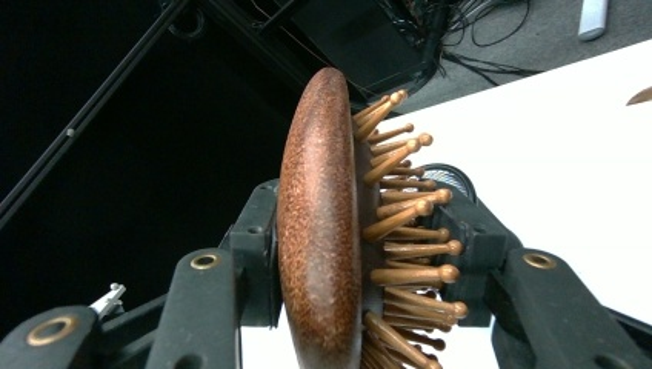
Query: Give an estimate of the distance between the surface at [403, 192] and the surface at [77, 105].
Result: about 49.6in
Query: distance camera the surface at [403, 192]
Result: about 3.7in
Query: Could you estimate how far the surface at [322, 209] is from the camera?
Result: about 2.6in
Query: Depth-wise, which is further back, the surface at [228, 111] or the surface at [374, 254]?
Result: the surface at [228, 111]
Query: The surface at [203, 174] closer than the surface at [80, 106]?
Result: no
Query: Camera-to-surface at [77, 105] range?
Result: about 40.8in
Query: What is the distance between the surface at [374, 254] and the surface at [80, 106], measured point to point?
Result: about 49.9in
